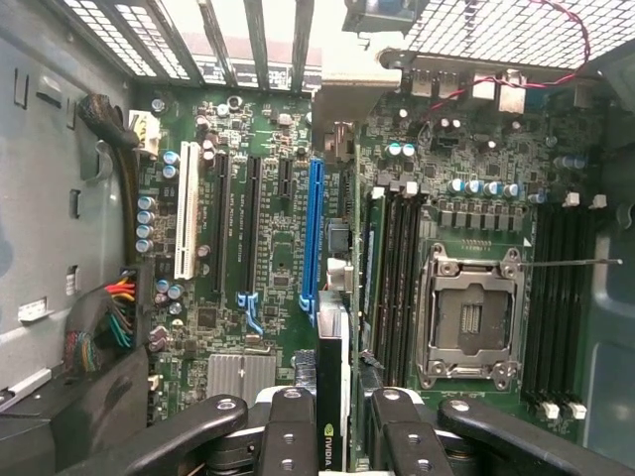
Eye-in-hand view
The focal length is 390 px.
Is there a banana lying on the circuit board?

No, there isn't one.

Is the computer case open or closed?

The computer case is open, with its insides exposed.

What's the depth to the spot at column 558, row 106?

Somewhere near 10.7 in.

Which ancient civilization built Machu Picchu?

Machu Picchu was built by the Inca civilization.

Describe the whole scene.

The view looks down into a desktop computer case with a green circuit board full of slots, chips and small components. A black gripper reaches in from the bottom around a card standing upright near the middle. Bundled cables run along the left side, and metal mesh and slots line the top.

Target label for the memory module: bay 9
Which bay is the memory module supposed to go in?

Bay 9

